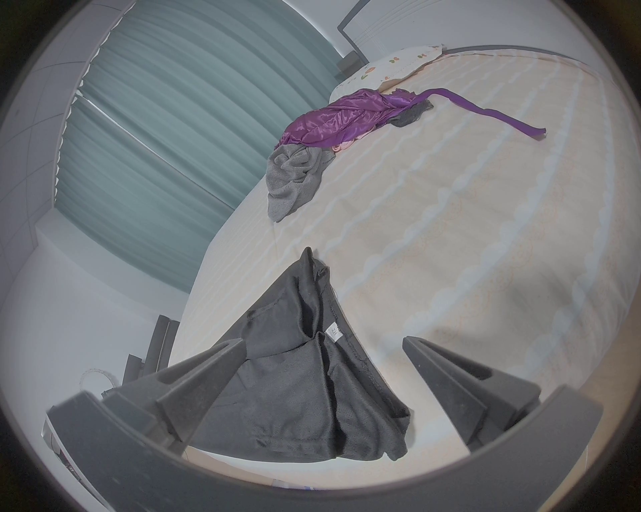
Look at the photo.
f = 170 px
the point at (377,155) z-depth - 28.6 centimeters
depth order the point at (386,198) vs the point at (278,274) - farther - The point at (278,274)
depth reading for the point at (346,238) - 23.1 centimeters
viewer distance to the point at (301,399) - 13.6 centimeters
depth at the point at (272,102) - 109.2 centimeters
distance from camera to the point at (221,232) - 122.3 centimeters
